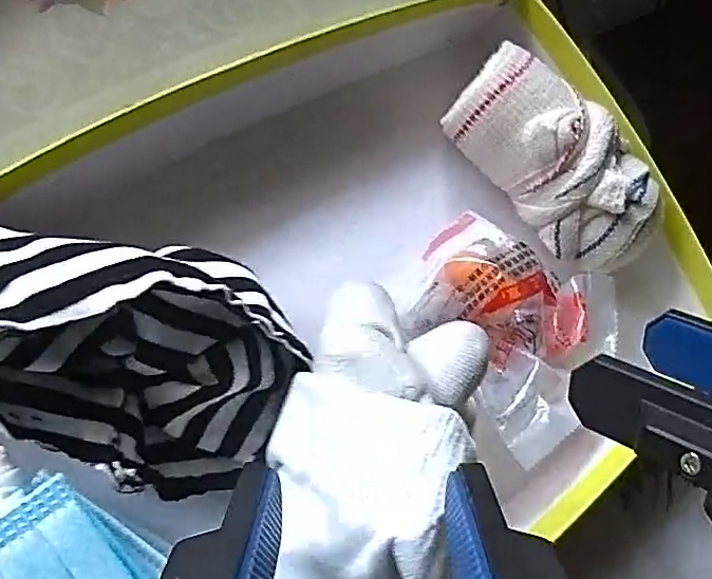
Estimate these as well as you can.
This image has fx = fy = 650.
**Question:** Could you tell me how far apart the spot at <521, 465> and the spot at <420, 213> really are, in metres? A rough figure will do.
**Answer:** 0.09 m

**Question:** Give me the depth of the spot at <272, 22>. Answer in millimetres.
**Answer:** 216 mm

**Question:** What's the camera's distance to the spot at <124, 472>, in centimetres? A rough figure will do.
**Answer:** 14 cm

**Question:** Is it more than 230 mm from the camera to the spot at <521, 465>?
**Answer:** No

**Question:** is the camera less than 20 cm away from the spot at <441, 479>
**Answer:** Yes

